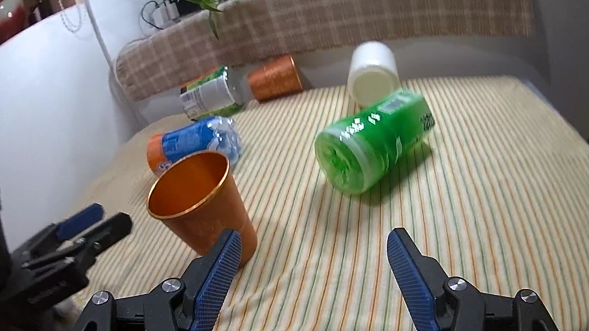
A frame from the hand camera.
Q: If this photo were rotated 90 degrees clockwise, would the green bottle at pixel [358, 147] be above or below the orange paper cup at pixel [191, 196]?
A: below
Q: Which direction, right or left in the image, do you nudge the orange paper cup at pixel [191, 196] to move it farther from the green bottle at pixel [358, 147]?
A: left
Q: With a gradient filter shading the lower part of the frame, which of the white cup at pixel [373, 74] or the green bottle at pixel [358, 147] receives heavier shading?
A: the green bottle
